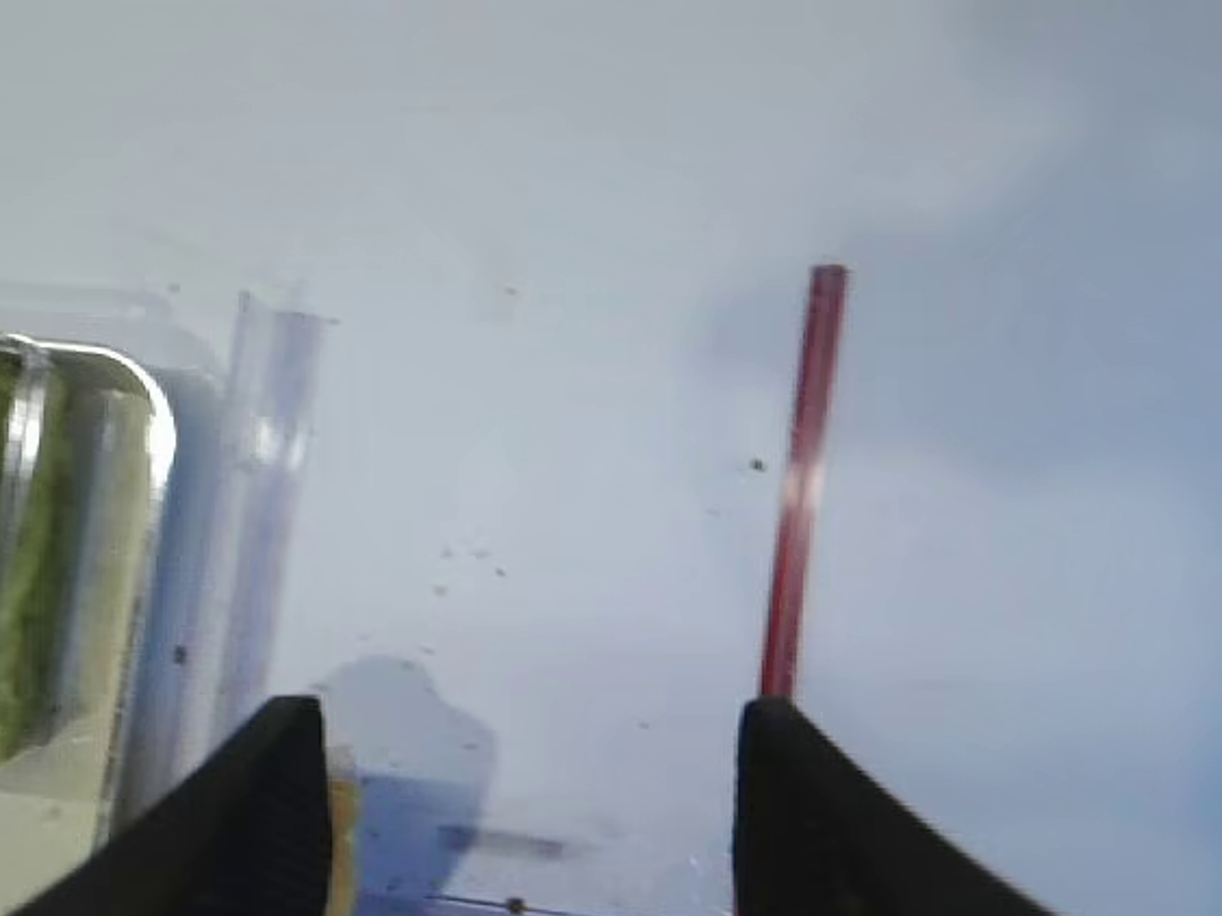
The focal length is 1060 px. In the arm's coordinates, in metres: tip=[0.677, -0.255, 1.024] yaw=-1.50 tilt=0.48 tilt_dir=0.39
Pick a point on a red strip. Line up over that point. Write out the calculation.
Red strip: pixel (828, 281)
Going straight down, the gripper lands at: (637, 644)
Offset right in the image ≈ 0.058 m
Offset up in the image ≈ 0.113 m
Image right, in the arm's axes = (cos(yaw), sin(yaw)) = (cos(-1.50), sin(-1.50)) = (0.071, -0.997)
Image up, in the arm's axes = (-sin(yaw), cos(yaw)) = (0.997, 0.071)
Move = offset right × image right + offset up × image up = 0.058 × (0.071, -0.997) + 0.113 × (0.997, 0.071) = (0.117, -0.050) m
Target = tip + move = (0.677, -0.255) + (0.117, -0.050) = (0.794, -0.305) m
Length of the move = √(0.117² + (-0.050)²) = 0.127 m
Lined up before moving (within 0.02 m)? 0.127 ≥ 0.02, so no
